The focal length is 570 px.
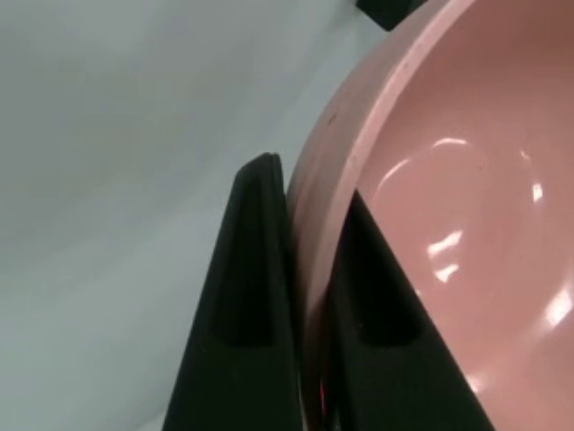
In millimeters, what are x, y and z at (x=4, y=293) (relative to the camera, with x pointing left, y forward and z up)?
(92, 182, -26)

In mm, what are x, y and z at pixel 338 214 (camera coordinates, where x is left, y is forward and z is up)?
(-8, 88, 0)

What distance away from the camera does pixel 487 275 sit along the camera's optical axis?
0.178 m

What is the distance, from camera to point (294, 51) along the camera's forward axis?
0.617 ft

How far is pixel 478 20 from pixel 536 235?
7.7 cm

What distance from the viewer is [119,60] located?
5.39 inches

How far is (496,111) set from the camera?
162 mm

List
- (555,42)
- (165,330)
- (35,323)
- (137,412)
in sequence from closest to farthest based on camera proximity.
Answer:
(555,42) < (35,323) < (165,330) < (137,412)

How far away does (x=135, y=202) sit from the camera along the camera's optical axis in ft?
0.635

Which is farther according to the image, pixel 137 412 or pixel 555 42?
pixel 137 412

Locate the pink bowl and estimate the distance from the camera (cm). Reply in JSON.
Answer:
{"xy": [534, 240], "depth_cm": 17.9}

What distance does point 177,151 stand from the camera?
188 millimetres

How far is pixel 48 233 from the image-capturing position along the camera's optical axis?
173 millimetres

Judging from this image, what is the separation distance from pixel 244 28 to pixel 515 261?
0.106 metres

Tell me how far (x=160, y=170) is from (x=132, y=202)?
1.5cm

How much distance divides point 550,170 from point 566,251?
1.01 inches

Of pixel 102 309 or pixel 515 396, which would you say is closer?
pixel 515 396

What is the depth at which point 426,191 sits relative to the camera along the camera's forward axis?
16.6 centimetres
